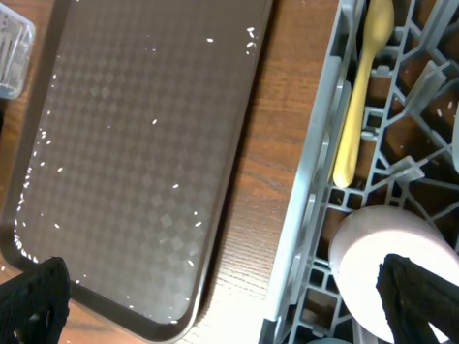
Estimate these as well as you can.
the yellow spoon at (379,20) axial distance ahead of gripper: 183 millimeters.
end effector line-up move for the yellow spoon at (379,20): 117 millimeters to the right, 75 millimeters up.
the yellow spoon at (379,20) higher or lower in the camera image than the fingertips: Higher.
